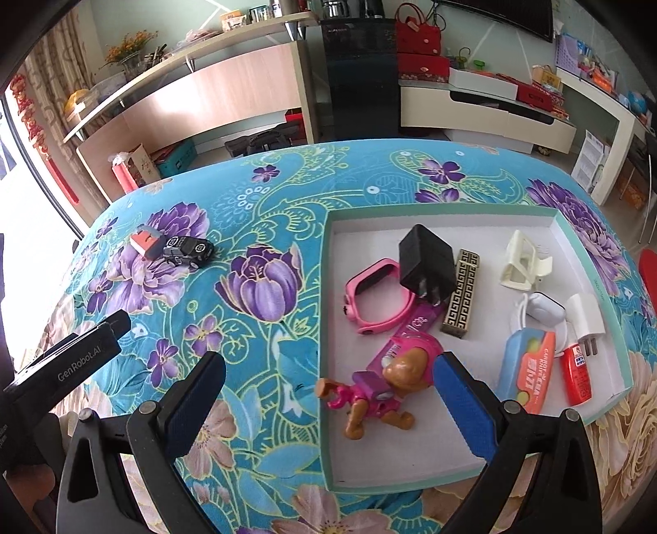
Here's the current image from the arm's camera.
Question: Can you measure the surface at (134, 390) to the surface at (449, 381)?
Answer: As the crow flies, the surface at (134, 390) to the surface at (449, 381) is 26.4 centimeters.

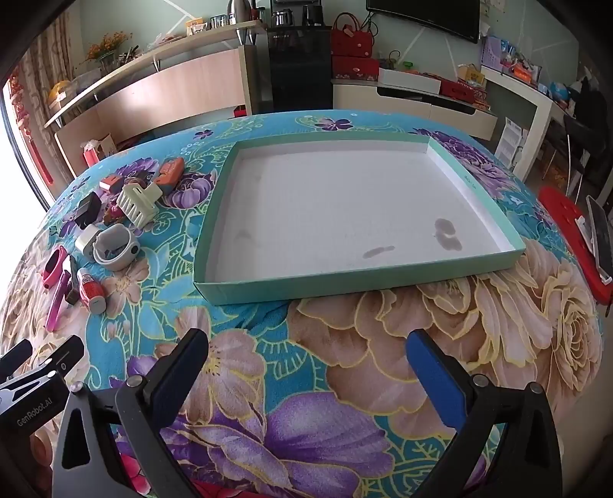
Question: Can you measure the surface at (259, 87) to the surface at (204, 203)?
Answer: As the crow flies, the surface at (259, 87) to the surface at (204, 203) is 136.1 centimeters.

